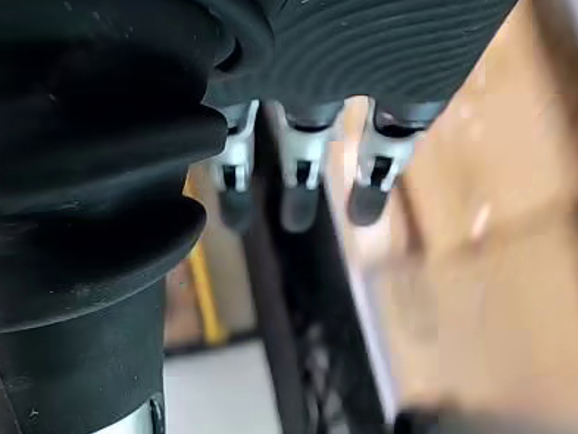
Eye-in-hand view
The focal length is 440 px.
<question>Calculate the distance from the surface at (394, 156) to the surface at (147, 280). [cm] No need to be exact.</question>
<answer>11 centimeters</answer>
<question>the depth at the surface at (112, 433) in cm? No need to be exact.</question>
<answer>7 centimeters</answer>
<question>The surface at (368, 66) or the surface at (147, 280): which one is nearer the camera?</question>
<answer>the surface at (147, 280)</answer>
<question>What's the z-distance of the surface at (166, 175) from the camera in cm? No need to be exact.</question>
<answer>7 centimeters</answer>
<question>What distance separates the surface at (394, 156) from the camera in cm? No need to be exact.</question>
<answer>15 centimeters</answer>
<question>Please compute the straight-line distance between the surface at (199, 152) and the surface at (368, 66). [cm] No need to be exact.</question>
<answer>4 centimeters</answer>
